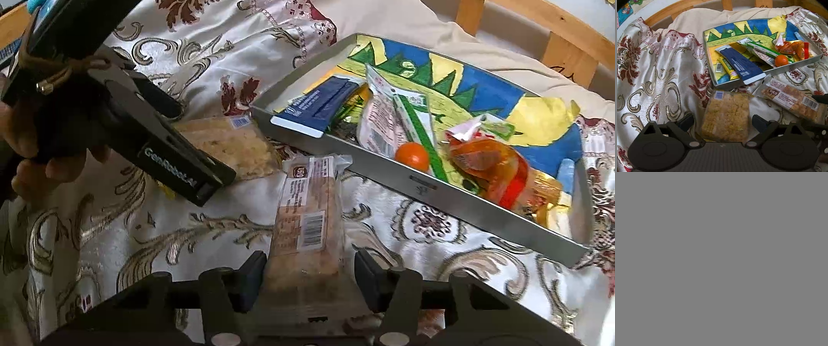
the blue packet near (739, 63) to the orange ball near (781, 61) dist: 10.0 centimeters
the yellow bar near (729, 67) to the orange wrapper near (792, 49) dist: 18.6 centimeters
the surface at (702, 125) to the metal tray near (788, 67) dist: 21.8 centimeters
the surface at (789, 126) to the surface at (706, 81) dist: 19.2 centimeters
